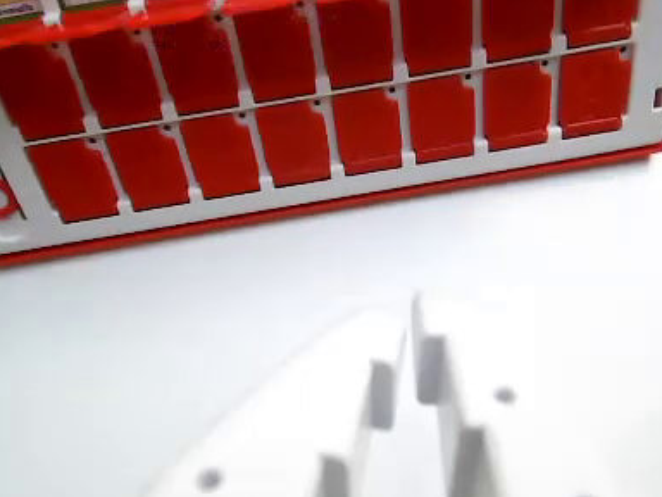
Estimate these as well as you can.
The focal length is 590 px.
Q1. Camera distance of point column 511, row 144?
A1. 25.6 centimeters

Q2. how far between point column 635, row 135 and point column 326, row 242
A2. 14.2 centimeters

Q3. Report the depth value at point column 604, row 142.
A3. 25.7 centimeters

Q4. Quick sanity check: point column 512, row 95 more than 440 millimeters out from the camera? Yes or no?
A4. No

